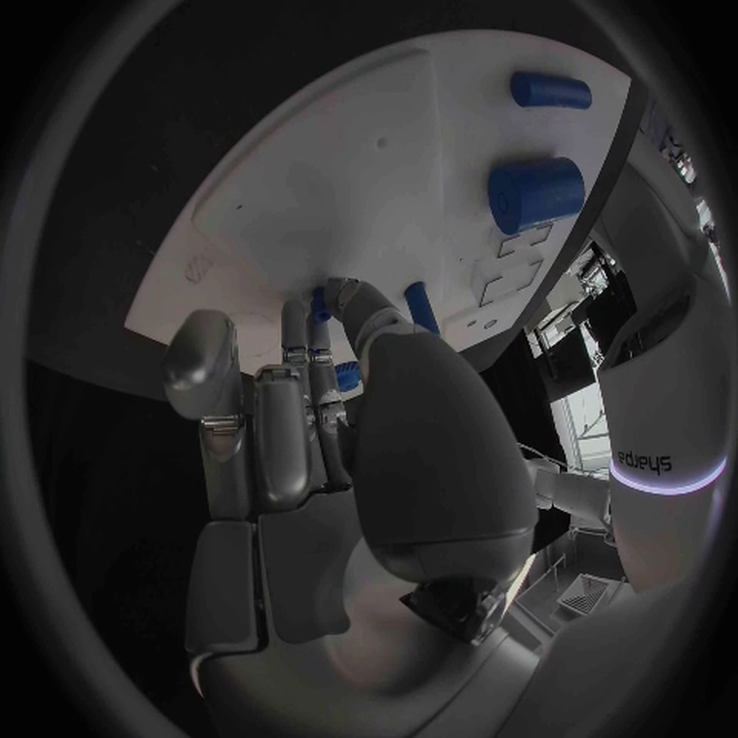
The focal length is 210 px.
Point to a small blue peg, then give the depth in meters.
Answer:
(320,302), 0.117 meters

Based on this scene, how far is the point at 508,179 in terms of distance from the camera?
0.248ft

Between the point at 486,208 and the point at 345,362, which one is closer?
the point at 486,208

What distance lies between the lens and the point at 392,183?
0.250ft

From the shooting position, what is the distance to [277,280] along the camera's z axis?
103mm

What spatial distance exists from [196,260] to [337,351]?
0.154 metres

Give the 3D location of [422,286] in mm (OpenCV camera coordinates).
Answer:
(42, -47, 142)

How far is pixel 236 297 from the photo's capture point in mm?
118

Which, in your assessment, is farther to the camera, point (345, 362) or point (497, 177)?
point (345, 362)

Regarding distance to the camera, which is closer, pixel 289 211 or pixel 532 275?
pixel 289 211

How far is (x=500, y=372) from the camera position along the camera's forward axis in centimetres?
127.9

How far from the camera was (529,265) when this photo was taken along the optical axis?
145 mm

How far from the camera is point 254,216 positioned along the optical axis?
69 mm

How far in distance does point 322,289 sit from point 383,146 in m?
0.072

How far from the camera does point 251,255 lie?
3.31 inches

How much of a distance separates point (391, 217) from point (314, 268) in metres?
0.045

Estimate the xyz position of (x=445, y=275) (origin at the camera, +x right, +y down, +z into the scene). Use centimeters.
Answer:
(7.0, -6.4, 16.5)

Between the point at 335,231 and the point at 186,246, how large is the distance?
79 millimetres
